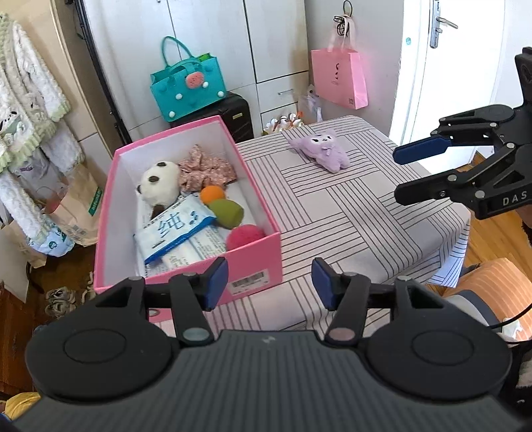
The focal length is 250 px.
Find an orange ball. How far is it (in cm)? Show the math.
Pixel: (209, 194)
Endpoints: (200, 198), (222, 189)
Size in the image = sqrt((222 - 200)**2 + (198 - 189)**2) = 24 px
Real size ~ 3.9 cm
Distance from the camera = focal length * real size / size in the image = 250 * 3.9 / 24 = 40.6 cm
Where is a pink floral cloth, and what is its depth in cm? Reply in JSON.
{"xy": [202, 170], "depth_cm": 43.4}
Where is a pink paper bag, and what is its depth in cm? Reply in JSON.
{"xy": [336, 66], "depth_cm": 96.3}
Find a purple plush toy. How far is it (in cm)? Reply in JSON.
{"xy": [324, 147], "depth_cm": 44.8}
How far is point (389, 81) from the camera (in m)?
0.81
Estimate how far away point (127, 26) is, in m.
0.72
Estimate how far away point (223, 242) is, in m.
0.33
